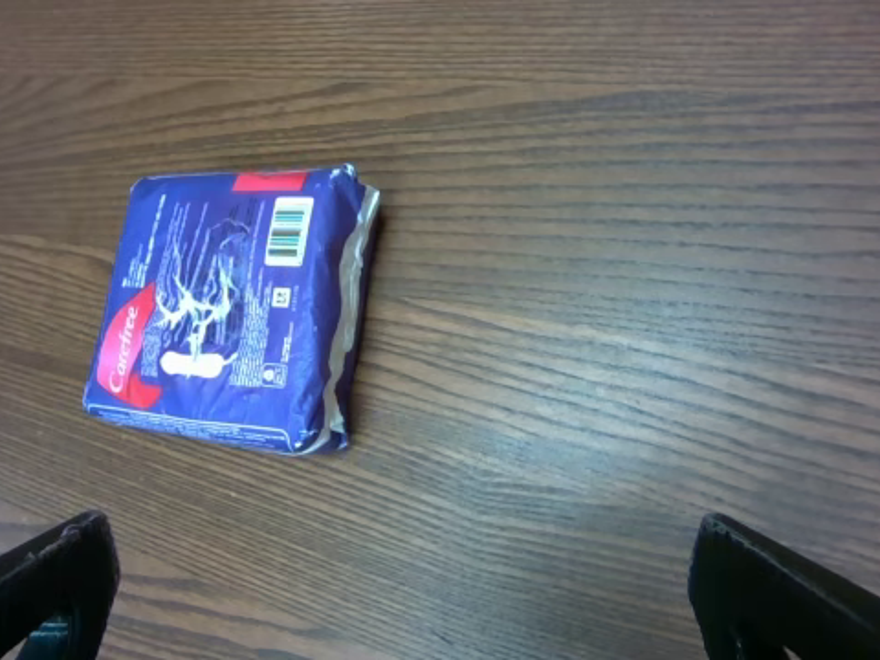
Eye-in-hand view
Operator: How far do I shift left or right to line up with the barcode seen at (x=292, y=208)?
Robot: 4.9cm left
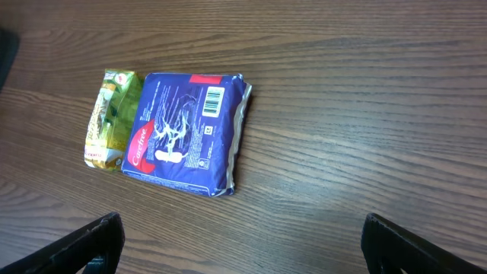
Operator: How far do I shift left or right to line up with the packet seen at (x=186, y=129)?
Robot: 5.8cm left
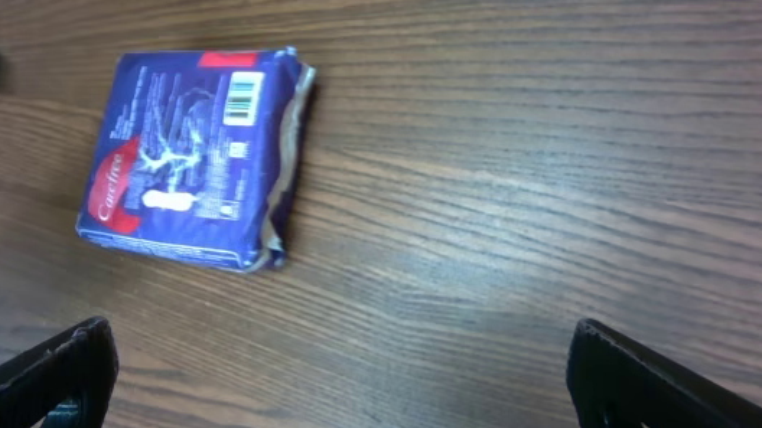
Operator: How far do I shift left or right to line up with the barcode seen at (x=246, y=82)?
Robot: 5.5cm left
